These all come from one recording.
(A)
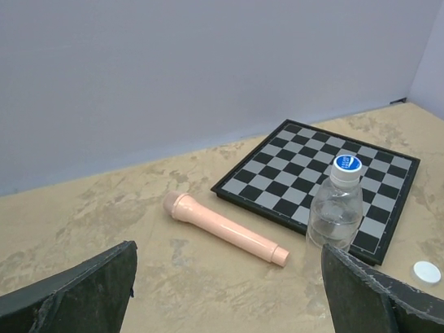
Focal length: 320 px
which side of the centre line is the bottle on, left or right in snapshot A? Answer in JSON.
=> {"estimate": "right"}
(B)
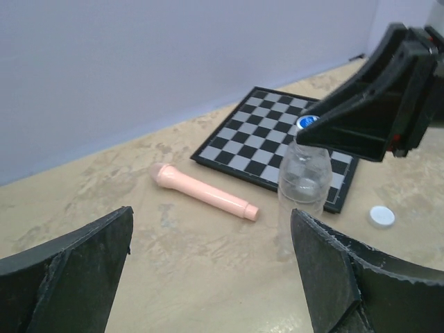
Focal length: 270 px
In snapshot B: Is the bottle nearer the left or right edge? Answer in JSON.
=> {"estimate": "right"}
